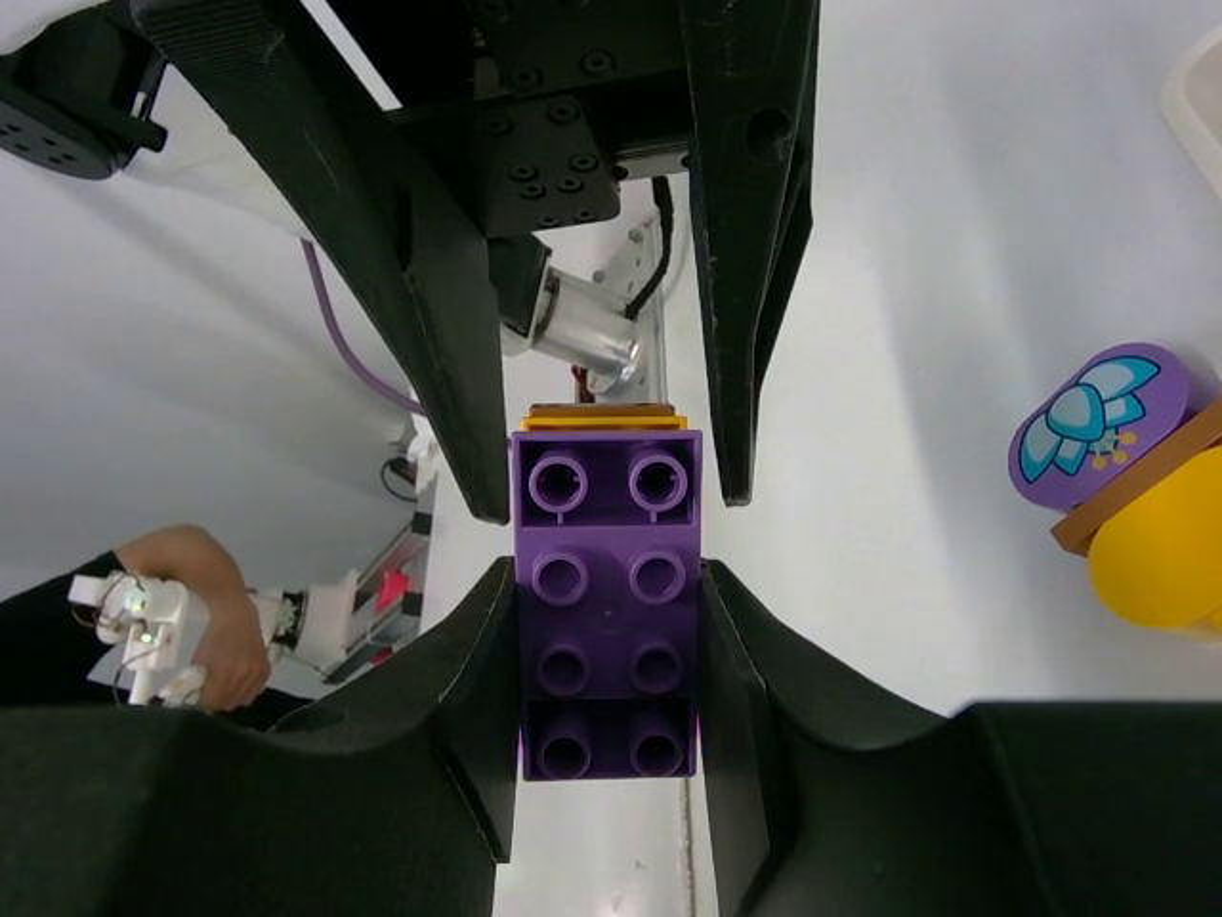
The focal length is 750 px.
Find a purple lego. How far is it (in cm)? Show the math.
Pixel: (604, 497)
Opposite edges: (607, 432), (607, 776)
Apparent size = 776 - 432 = 344 px
Physical size ≈ 6.1 cm
Depth = focal length · physical size / apparent size = 750 · 6.1 / 344 = 13.3 cm
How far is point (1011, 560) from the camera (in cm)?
29.0
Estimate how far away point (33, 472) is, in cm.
139.2
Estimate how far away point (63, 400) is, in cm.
125.5
